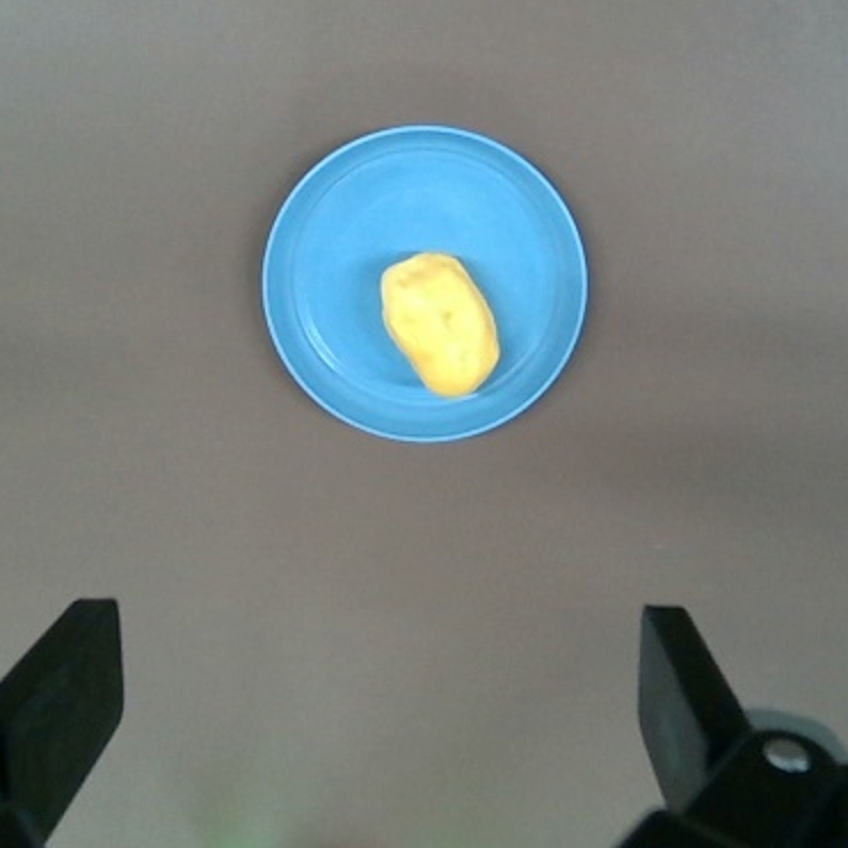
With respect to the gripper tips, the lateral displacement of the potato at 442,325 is 12 mm right.
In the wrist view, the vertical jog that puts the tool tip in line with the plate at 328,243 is 51 mm up.
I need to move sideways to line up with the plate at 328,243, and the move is 59 mm left.
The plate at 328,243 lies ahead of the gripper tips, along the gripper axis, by 397 mm.
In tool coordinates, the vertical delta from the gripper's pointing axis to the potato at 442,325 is 5 mm up.
